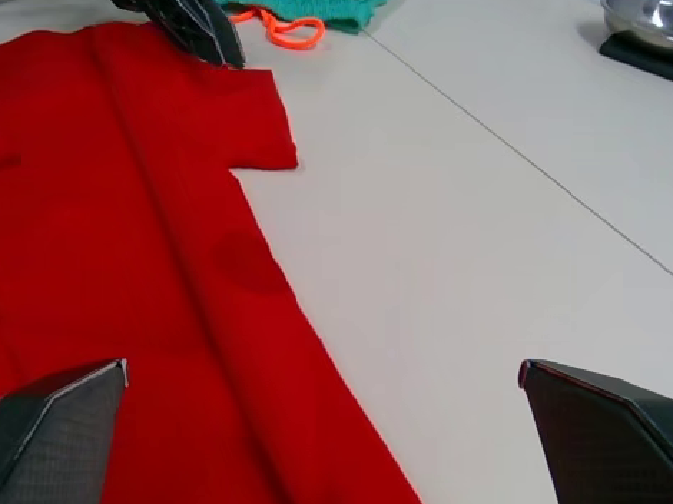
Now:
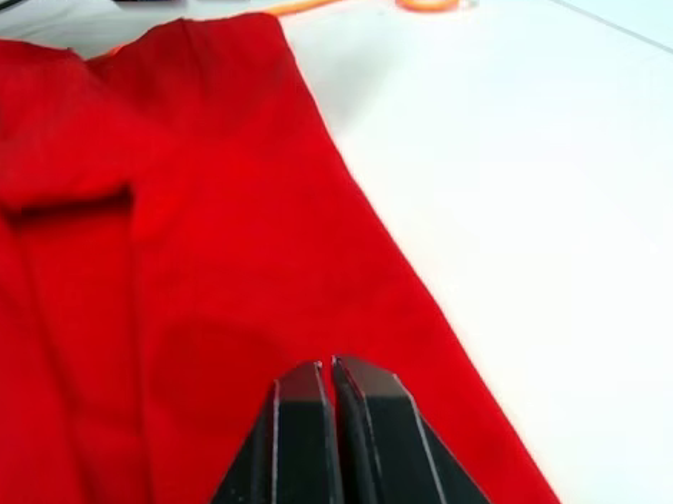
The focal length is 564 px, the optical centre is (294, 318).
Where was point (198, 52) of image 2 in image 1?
[92, 59]
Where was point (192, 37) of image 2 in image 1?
[88, 46]
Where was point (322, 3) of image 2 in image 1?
hidden
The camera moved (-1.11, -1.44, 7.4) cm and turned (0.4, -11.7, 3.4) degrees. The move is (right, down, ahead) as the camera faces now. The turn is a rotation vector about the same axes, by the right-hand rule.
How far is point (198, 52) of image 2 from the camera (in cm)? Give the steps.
Match in image 1: (92, 59)
Lens distortion: small
Without the rotation = (92, 59) rotated by (-0.4, 11.7, -3.4) degrees = (201, 85)
Parallax in y = 85 − 52 = 33 px
Pixels from centre = 85 − 318 = -233 px
Depth = (focal length × move down − pixels from centre × move ahead) ÷ parallax = (564 × (-1.44) − (-233) × 7.4) ÷ 33 = (-812.16 − (-1724.2)) ÷ 33 = 912.04 ÷ 33 = 27.6 cm
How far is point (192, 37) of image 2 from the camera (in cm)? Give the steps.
Match in image 1: (88, 46)
Lens distortion: small
Without the rotation = (88, 46) rotated by (-0.4, 11.7, -3.4) degrees = (197, 74)
Parallax in y = 74 − 37 = 37 px
Pixels from centre = 74 − 318 = -244 px
Depth = (focal length × move down − pixels from centre × move ahead) ÷ parallax = (564 × (-1.44) − (-244) × 7.4) ÷ 37 = (-812.16 − (-1805.6)) ÷ 37 = 993.44 ÷ 37 = 26.8 cm
